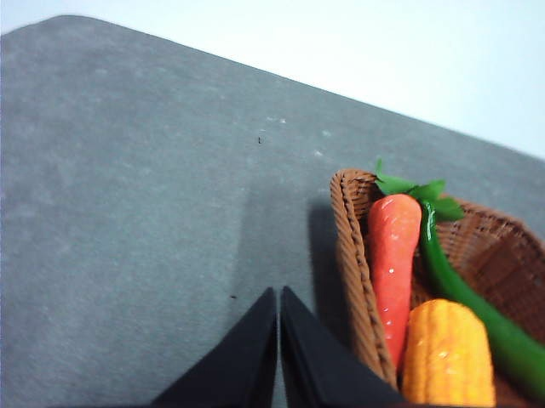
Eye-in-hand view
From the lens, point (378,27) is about 67.9cm away.
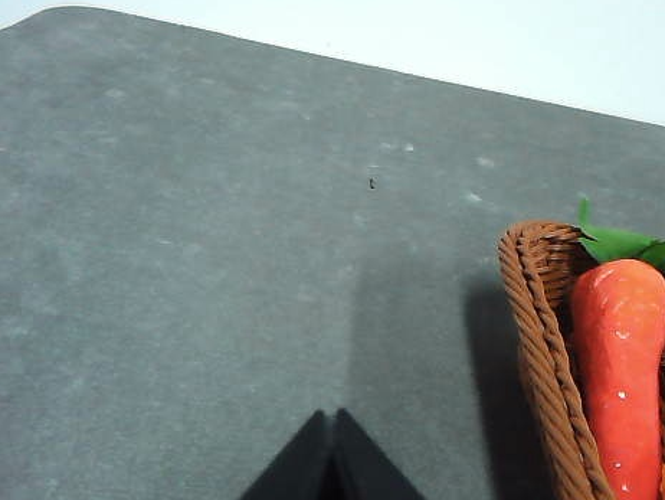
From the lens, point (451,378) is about 32.1cm away.
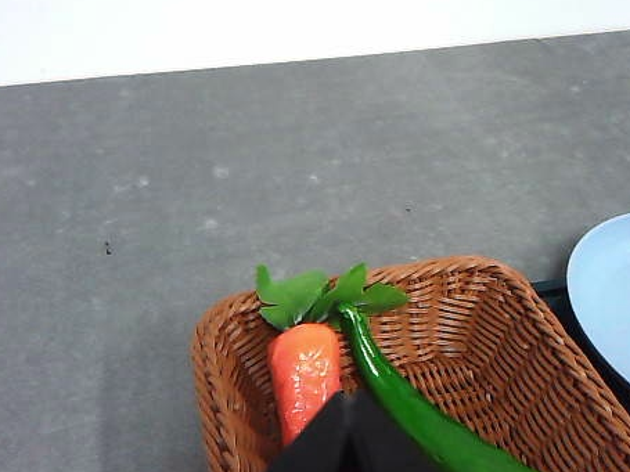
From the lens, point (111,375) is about 39.9cm away.
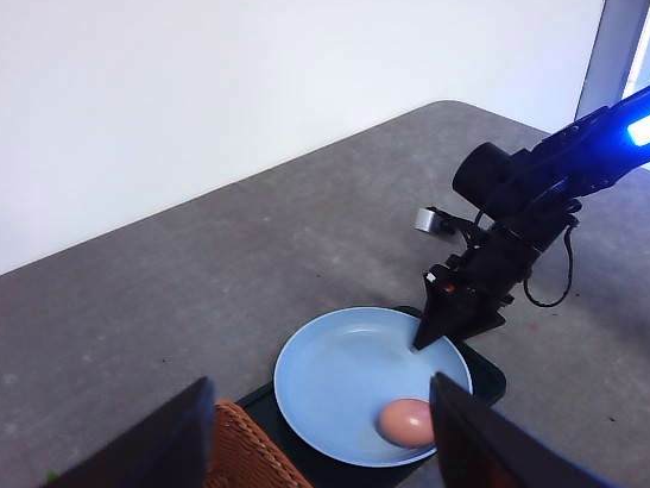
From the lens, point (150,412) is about 56.5cm away.
